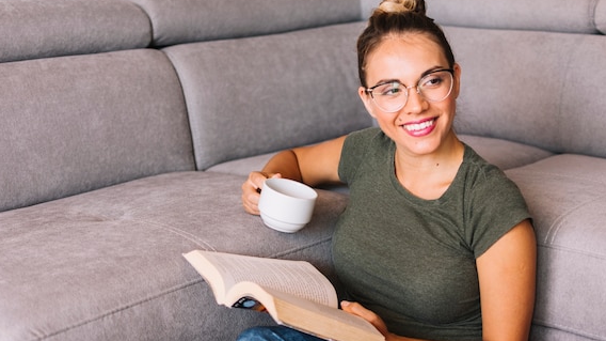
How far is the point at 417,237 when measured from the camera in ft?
5.19

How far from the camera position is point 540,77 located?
2.53 meters

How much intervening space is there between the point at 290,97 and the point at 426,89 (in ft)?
3.83

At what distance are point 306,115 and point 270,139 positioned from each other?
156 millimetres

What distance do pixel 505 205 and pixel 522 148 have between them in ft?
3.61

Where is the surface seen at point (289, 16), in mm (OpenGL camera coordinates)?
(-42, 479, -2820)

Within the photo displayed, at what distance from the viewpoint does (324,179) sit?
203 centimetres

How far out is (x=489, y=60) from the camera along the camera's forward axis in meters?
2.67

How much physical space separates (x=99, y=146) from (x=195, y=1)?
0.59 m

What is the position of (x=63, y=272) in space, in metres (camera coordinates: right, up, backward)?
(-0.42, -0.18, -1.59)

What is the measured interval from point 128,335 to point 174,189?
0.65 metres

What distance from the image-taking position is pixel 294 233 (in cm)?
187

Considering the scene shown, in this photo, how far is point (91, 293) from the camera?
5.03 ft

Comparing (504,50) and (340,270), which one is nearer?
(340,270)

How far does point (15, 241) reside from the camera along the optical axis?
5.89 ft

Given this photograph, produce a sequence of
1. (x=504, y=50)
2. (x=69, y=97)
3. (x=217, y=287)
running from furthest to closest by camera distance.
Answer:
(x=504, y=50), (x=69, y=97), (x=217, y=287)

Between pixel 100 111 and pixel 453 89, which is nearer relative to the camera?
pixel 453 89

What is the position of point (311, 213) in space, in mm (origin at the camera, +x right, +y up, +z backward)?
(16, -83, -1759)

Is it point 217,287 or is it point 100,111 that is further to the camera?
point 100,111

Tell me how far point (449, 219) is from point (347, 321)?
0.32 metres

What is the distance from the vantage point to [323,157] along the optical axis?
1.99 m

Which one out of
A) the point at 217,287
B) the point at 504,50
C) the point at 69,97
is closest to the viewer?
the point at 217,287

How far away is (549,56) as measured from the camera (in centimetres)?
252
